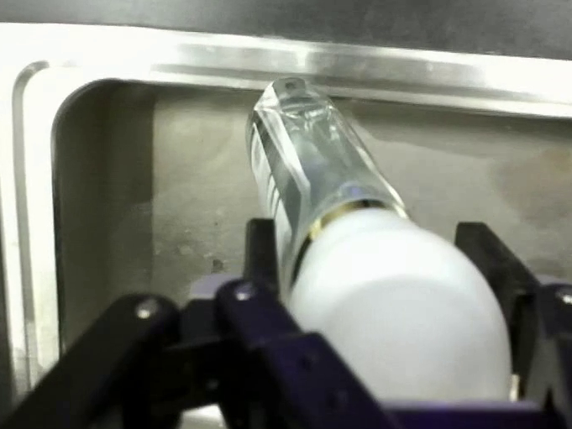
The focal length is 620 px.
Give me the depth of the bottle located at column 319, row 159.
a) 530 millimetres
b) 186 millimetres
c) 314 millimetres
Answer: b
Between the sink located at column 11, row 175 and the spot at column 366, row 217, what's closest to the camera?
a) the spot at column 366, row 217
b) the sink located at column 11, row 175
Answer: a
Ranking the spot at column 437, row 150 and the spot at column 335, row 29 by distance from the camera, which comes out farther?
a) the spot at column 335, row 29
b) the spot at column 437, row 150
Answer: b
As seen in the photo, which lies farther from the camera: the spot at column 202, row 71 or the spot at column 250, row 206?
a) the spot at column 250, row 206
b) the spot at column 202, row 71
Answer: a
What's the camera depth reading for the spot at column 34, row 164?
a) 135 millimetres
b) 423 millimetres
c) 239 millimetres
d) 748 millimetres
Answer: b
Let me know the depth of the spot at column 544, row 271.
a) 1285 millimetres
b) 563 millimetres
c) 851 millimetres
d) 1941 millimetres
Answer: b
